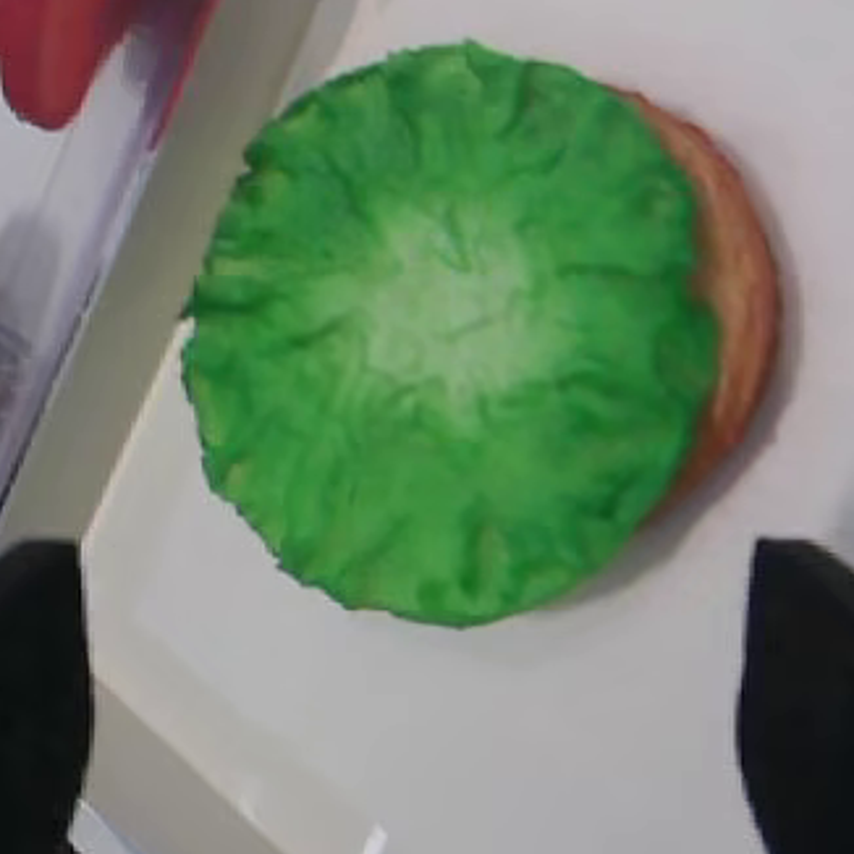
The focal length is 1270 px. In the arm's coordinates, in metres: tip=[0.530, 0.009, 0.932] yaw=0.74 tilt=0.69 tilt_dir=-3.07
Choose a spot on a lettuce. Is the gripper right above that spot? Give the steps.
Lettuce: at (449, 402)
Spot straight below the gripper: (810, 513)
Error right in the image: about -0.050 m
Error up in the image: about 0.021 m
Image right, in the arm's axes = (cos(yaw), sin(yaw)) = (cos(0.74), sin(0.74)) = (0.738, 0.674)
Image up, in the arm's axes = (-sin(yaw), cos(yaw)) = (-0.674, 0.738)
Move = error right * image right + error up * image up = -0.050 * (0.738, 0.674) + 0.021 * (-0.674, 0.738) = (-0.051, -0.018) m
New position = tip + move = (0.530, 0.009) + (-0.051, -0.018) = (0.479, -0.009) m
Length of the move = sqrt((-0.051)^2 + (-0.018)^2) = 0.054 m
Lined up (within 0.02 m)? 0.054 >= 0.02, so no
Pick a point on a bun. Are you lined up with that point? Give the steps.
Bun: at (740, 289)
Spot straight below the gripper: (810, 513)
Error right in the image: about -0.008 m
Error up in the image: about 0.041 m
Image right, in the arm's axes = (cos(yaw), sin(yaw)) = (cos(0.74), sin(0.74)) = (0.738, 0.674)
Image up, in the arm's axes = (-sin(yaw), cos(yaw)) = (-0.674, 0.738)
Move = error right * image right + error up * image up = -0.008 * (0.738, 0.674) + 0.041 * (-0.674, 0.738) = (-0.034, 0.025) m
New position = tip + move = (0.530, 0.009) + (-0.034, 0.025) = (0.496, 0.034) m
Length of the move = sqrt((-0.034)^2 + 0.025^2) = 0.042 m
Lined up (within 0.02 m)? 0.042 >= 0.02, so no
